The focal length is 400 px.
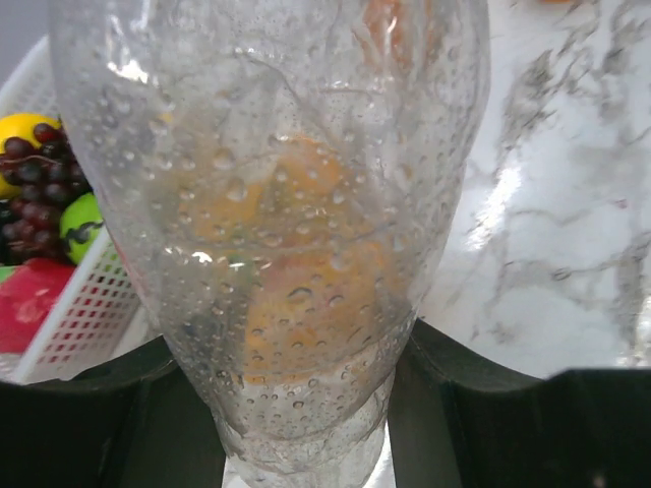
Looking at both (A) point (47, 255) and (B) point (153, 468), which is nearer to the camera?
(B) point (153, 468)

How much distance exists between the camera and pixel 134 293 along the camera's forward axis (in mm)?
386

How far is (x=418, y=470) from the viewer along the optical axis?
85 millimetres

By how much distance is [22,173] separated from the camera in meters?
0.354

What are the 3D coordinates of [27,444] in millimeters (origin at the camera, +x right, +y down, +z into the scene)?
(-36, 23, 47)

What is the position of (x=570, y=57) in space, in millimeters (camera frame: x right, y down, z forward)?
(208, -164, 338)

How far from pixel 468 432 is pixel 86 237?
0.367m

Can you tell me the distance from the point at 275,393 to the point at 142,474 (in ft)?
0.116

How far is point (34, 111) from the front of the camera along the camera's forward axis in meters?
0.443

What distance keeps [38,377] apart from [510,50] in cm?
48.5

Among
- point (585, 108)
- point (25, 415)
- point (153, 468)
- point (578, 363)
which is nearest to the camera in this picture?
point (25, 415)

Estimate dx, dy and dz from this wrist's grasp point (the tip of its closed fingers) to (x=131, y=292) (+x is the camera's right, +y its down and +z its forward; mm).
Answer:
(-183, 23, 232)

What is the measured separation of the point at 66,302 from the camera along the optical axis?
0.295m

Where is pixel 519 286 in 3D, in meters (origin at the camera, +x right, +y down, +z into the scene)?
(0.142, 0.028, 0.295)

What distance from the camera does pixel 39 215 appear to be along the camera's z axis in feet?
1.169

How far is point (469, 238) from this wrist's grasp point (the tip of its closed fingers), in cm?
20.9

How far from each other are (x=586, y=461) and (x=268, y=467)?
0.187ft

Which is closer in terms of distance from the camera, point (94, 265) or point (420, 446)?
point (420, 446)

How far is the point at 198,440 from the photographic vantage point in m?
0.096

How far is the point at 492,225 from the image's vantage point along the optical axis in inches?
12.43

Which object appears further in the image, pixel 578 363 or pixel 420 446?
pixel 578 363

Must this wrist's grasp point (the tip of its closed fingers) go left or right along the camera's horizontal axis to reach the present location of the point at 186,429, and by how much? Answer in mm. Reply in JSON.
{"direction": "left", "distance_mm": 25}

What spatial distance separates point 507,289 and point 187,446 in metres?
0.267

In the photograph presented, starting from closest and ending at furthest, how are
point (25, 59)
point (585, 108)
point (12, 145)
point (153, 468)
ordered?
point (153, 468) < point (585, 108) < point (12, 145) < point (25, 59)

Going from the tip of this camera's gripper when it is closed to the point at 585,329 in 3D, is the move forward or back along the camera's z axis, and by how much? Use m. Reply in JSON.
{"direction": "forward", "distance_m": 0.123}

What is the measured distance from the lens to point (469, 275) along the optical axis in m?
0.309

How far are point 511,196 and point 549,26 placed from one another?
0.169m
